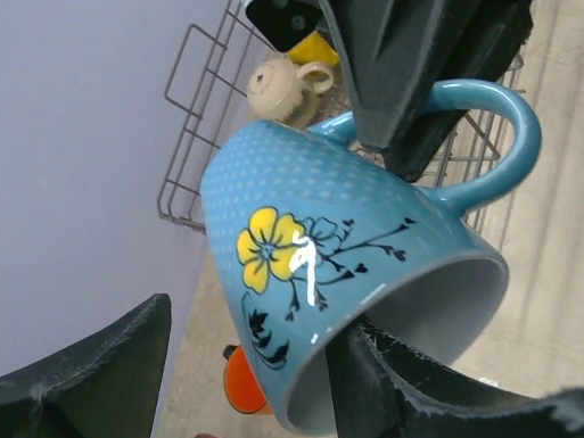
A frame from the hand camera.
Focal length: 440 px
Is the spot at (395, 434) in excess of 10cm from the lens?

No.

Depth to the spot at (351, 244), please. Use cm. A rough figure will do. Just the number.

12

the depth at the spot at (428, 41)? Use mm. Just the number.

144

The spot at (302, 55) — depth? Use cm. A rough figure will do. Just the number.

67

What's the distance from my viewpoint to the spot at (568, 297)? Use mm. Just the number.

431

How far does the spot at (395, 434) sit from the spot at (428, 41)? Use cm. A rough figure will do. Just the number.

12

